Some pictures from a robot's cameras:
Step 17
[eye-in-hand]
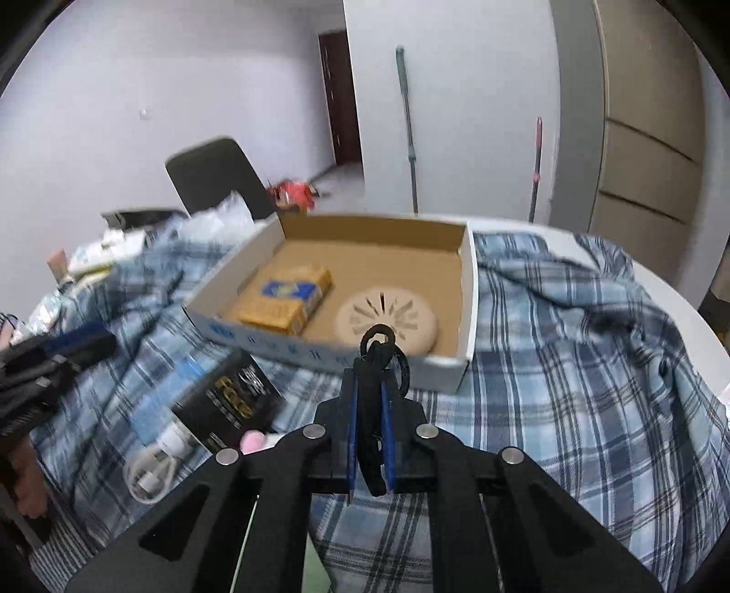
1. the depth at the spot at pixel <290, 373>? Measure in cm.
approximately 20.6 cm
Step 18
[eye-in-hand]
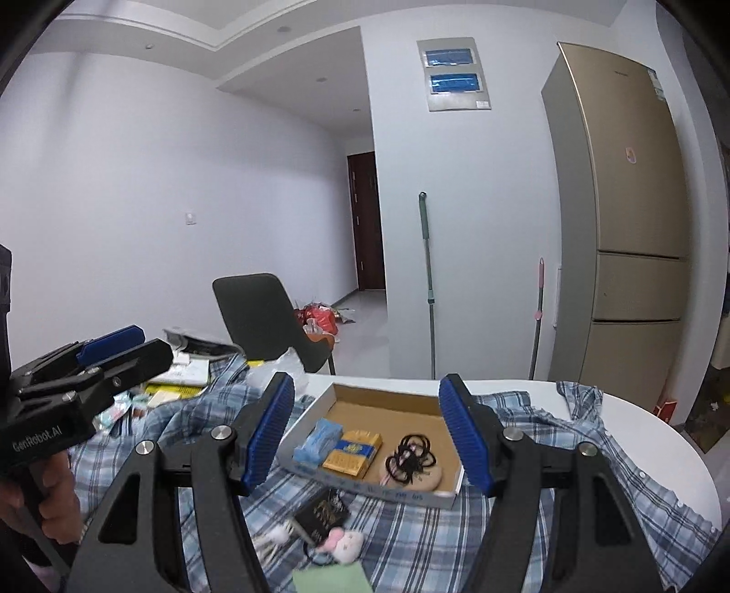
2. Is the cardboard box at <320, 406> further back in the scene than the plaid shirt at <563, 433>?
yes
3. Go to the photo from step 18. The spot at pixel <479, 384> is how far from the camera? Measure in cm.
approximately 51.0 cm
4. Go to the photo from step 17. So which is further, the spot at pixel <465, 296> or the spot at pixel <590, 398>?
the spot at pixel <465, 296>
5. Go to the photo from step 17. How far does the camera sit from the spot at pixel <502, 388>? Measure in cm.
approximately 17.6 cm
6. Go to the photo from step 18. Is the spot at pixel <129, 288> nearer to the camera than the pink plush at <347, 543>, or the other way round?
the pink plush at <347, 543>
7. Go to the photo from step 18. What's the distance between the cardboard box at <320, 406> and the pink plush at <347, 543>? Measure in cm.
approximately 25.2 cm
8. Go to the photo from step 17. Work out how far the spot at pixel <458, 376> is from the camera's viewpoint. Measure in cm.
approximately 16.2 cm
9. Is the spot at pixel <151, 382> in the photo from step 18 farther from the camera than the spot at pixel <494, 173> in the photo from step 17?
no
